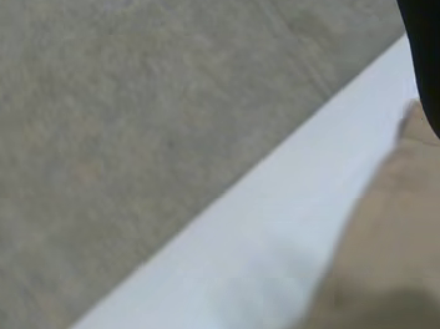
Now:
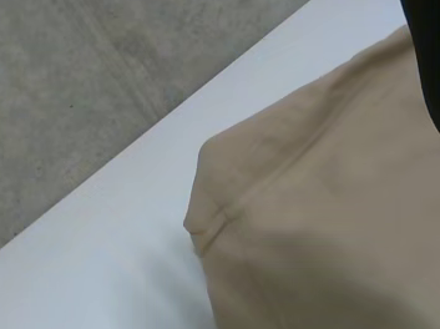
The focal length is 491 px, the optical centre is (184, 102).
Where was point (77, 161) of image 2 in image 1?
[258, 138]
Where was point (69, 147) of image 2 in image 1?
[250, 126]
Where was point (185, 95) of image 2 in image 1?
[358, 70]
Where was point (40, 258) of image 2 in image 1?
[239, 229]
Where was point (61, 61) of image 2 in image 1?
[240, 45]
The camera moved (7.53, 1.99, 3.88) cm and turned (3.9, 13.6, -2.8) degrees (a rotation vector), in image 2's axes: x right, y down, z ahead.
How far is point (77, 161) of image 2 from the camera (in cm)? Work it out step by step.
Match in image 1: (258, 138)
Lens distortion: small
Corrected for the turn = (258, 138) rotated by (-3.9, -13.6, 2.8) degrees = (138, 172)
Disparity in x = 138 - 77 = 61 px
Pixels from centre = 138 - 184 = -46 px
Depth = (focal length * move right - pixels from centre * move ahead) / disparity = (491 * 7.53 - (-46) * 3.88) / 61 = (3697.23 - (-178.48)) / 61 = 3875.71 / 61 = 63.5 cm
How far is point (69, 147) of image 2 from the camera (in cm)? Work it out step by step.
Match in image 1: (250, 126)
Lens distortion: small
Corrected for the turn = (250, 126) rotated by (-3.9, -13.6, 2.8) degrees = (131, 160)
Disparity in x = 131 - 69 = 62 px
Pixels from centre = 131 - 184 = -53 px
Depth = (focal length * move right - pixels from centre * move ahead) / disparity = (491 * 7.53 - (-53) * 3.88) / 62 = (3697.23 - (-205.64)) / 62 = 3902.87 / 62 = 62.9 cm
